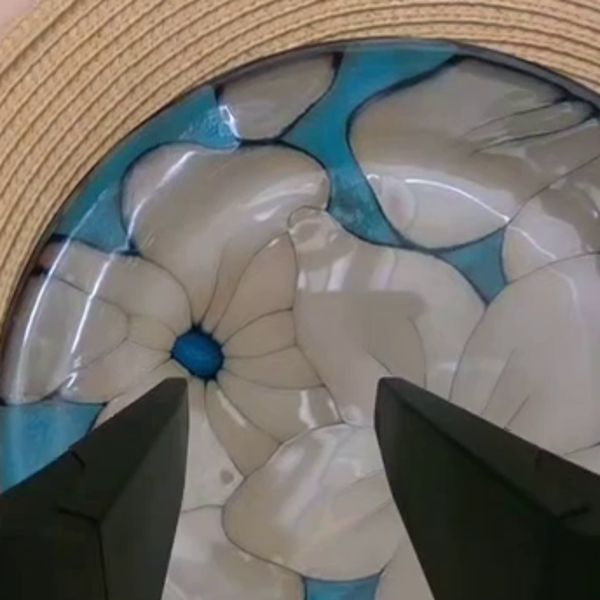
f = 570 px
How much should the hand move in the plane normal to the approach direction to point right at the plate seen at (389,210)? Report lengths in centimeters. Go 3.6 centimeters right and 2.4 centimeters up.
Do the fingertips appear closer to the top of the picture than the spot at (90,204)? No.
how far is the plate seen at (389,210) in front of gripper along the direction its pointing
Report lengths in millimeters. Approximately 65 millimeters.
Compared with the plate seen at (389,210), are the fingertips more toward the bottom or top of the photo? The fingertips are nearer the bottom of the photo than the plate seen at (389,210).
